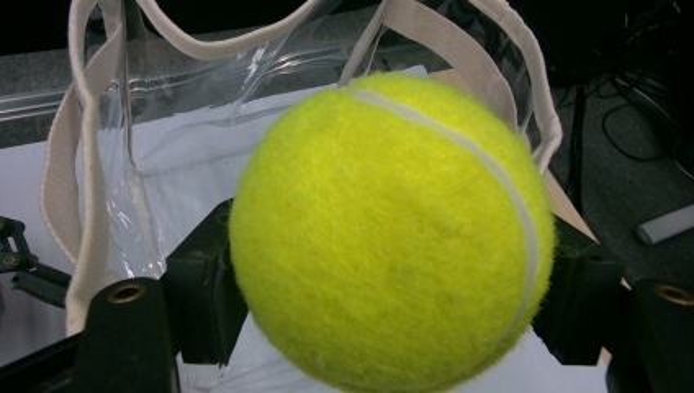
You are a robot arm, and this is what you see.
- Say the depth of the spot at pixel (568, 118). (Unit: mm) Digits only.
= 1355
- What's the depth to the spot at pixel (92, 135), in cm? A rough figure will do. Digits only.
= 12
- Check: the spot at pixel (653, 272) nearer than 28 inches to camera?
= No
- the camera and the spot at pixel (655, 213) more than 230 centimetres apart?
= No
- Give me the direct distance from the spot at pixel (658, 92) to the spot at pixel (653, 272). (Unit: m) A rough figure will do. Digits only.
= 0.83
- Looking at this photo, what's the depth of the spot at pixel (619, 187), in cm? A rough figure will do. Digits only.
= 124
